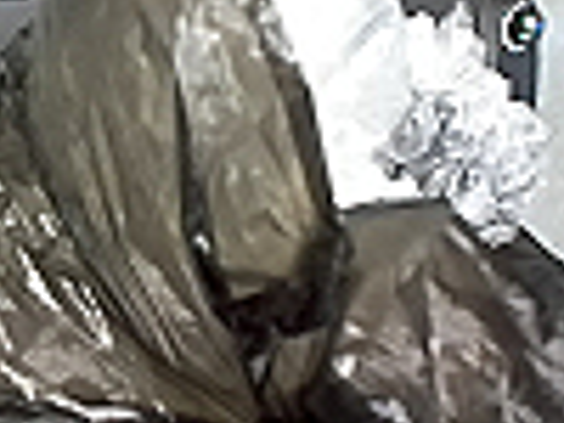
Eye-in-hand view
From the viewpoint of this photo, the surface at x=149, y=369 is 12.6cm away.
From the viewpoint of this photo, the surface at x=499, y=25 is 61.7cm away.
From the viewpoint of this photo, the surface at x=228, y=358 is 12.6cm away.
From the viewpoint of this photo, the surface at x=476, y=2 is 60.3cm away.
